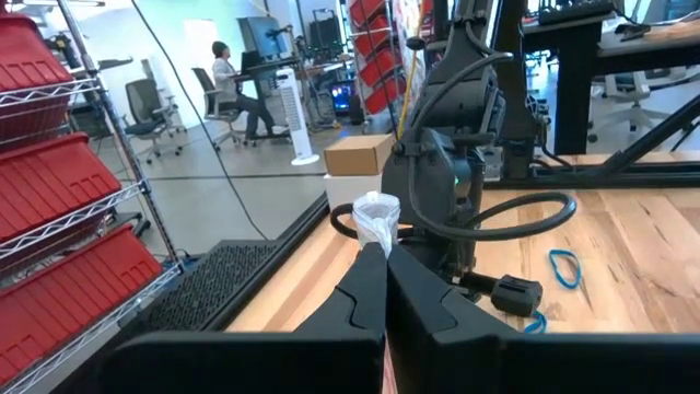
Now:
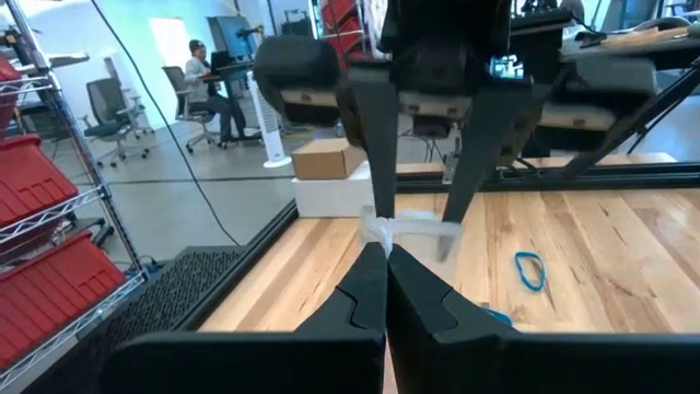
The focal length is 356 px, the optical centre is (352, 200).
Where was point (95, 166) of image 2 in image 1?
[136, 163]
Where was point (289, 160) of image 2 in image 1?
[317, 157]
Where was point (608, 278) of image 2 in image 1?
[649, 278]
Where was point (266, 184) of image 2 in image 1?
[295, 181]
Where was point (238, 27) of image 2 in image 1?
[268, 28]
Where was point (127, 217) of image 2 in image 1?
[164, 211]
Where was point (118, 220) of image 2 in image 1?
[157, 214]
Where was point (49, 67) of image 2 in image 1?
[98, 69]
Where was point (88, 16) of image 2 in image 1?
[130, 21]
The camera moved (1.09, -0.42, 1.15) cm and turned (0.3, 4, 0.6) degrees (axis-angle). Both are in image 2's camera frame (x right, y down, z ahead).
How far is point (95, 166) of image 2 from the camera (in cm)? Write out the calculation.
Same point in image 1: (136, 163)
Lens distortion: small
Without the rotation = (136, 163) rotated by (-0.3, -4, -0.6) degrees = (100, 166)
Disparity in x = 100 - 95 = 5 px, too small to triangulate
Depth ≈ 109.9 cm
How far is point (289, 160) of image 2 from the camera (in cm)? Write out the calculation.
Same point in image 1: (317, 157)
Lens distortion: small
Without the rotation = (317, 157) rotated by (-0.3, -4, -0.6) degrees = (291, 159)
Disparity in x = 291 - 289 = 2 px, too small to triangulate
Depth ≈ 362.7 cm
